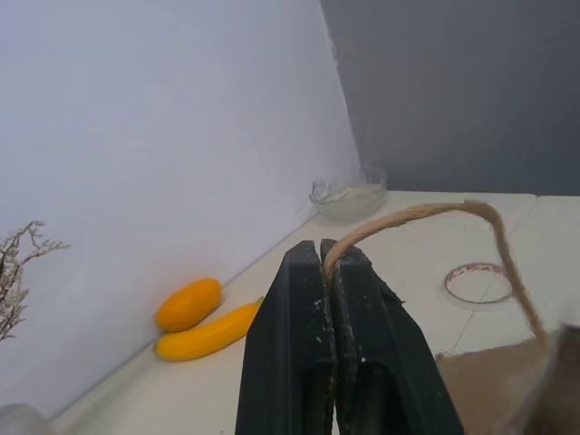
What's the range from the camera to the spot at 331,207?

731 millimetres

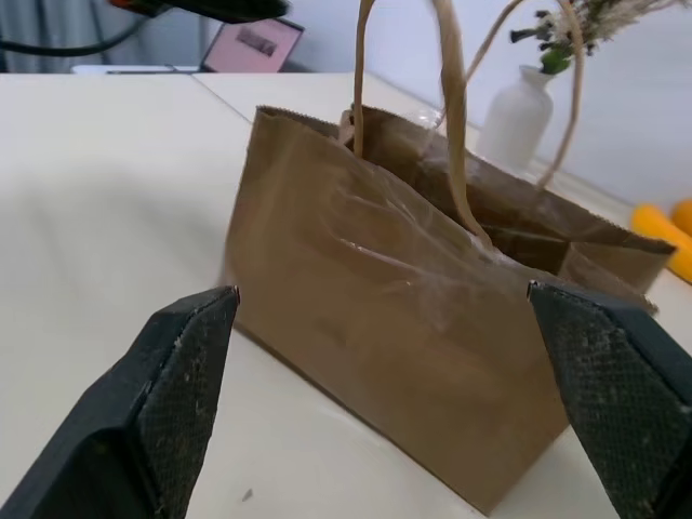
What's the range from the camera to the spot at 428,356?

200 millimetres

